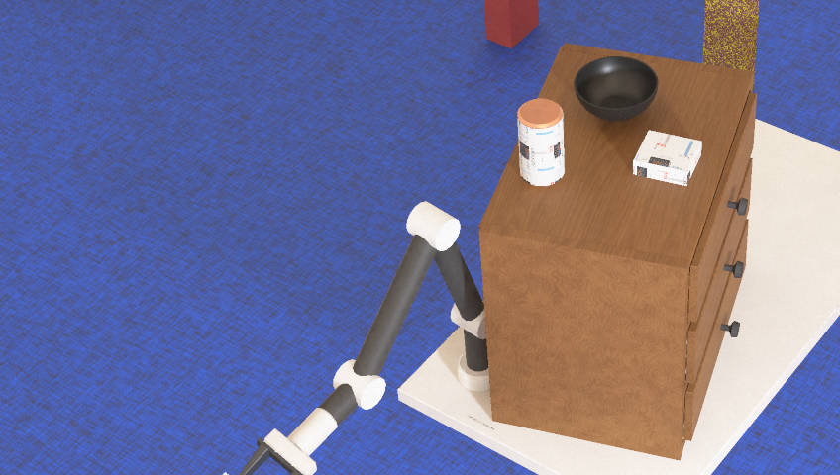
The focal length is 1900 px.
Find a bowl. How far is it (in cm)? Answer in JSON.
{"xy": [615, 87], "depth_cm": 295.3}
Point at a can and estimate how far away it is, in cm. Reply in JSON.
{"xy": [541, 142], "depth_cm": 274.7}
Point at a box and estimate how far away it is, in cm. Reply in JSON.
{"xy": [667, 157], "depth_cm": 279.8}
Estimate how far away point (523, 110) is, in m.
2.754
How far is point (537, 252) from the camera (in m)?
2.746
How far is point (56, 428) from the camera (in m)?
4.063
